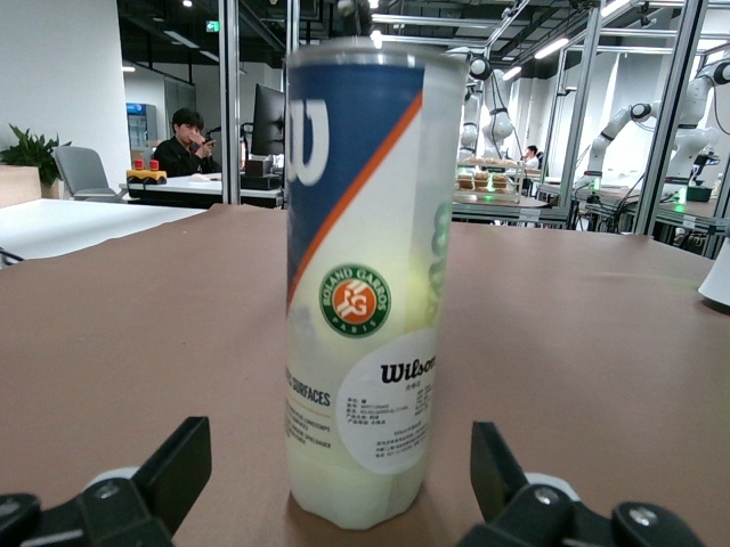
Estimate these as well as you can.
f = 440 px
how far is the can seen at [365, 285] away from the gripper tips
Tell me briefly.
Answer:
Distance is 0.061 m.
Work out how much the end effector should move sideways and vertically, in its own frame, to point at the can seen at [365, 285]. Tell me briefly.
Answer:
Move the gripper 0.009 m right and 0.058 m up.
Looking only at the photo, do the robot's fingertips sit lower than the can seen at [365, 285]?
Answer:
Yes.
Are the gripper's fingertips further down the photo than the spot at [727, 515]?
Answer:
No.
